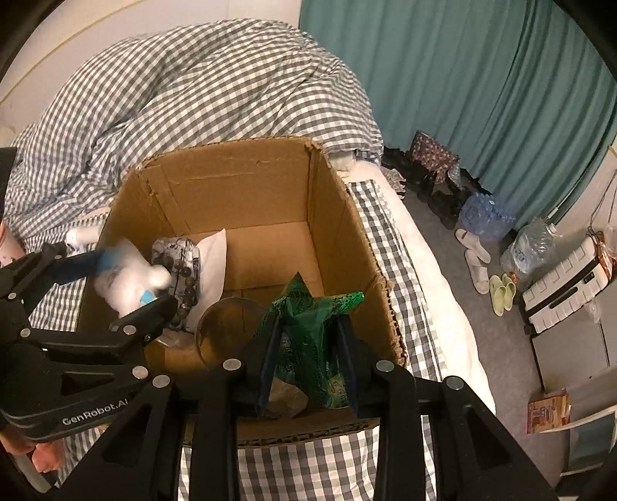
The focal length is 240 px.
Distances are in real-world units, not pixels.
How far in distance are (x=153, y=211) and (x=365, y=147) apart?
1.206 ft

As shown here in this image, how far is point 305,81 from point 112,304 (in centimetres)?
42.4

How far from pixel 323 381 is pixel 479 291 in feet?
4.208

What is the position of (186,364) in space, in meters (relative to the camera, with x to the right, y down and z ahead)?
(-0.142, 0.124, 0.231)

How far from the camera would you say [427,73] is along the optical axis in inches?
39.99

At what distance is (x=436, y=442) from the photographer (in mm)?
50

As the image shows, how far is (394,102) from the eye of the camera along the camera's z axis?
1224 mm

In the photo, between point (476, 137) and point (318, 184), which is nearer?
point (318, 184)

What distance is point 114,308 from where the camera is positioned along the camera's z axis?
12.0 centimetres

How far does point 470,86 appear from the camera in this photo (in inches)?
40.83

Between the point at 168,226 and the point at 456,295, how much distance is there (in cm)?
120.9

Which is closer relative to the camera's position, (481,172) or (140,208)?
(140,208)

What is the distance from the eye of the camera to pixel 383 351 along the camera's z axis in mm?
136

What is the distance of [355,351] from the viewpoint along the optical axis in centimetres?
8.5

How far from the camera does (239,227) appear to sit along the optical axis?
347mm

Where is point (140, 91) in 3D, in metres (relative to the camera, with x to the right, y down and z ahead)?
(-0.286, -0.285, 0.251)

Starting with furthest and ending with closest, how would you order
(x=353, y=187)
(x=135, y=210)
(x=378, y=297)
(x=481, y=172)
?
(x=481, y=172)
(x=353, y=187)
(x=135, y=210)
(x=378, y=297)

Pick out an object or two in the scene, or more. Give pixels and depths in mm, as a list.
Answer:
- printed pouch [176, 251]: 243 mm
- green snack bag [309, 320]: 112 mm
